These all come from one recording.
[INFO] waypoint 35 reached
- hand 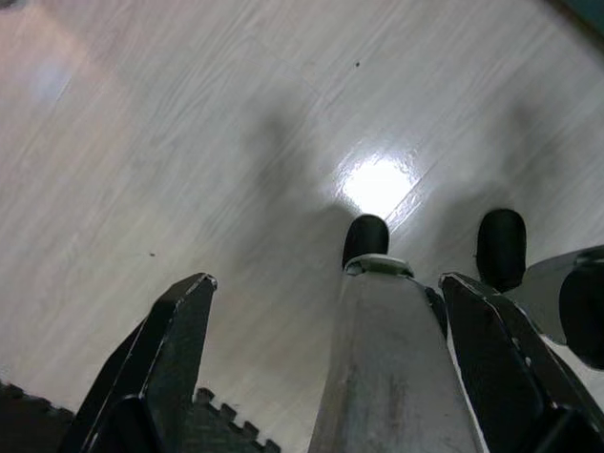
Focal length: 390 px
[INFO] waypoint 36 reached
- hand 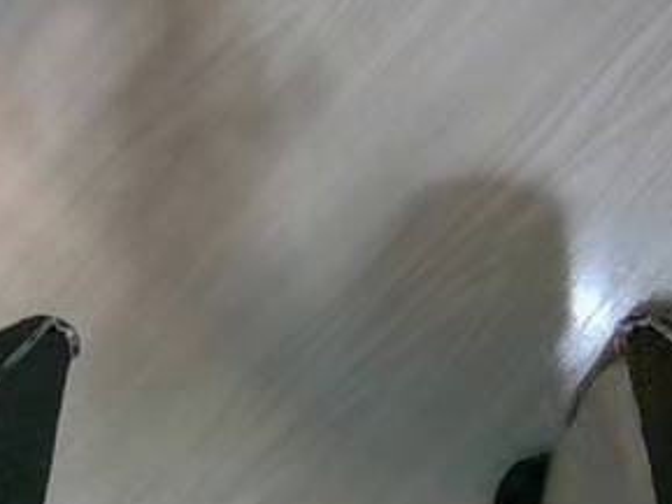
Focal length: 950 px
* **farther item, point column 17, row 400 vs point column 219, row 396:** point column 219, row 396
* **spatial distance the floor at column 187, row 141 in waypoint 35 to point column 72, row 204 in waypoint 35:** 0.243 meters
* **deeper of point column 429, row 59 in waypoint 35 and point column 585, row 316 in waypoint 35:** point column 429, row 59 in waypoint 35
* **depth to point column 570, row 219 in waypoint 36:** 0.506 meters
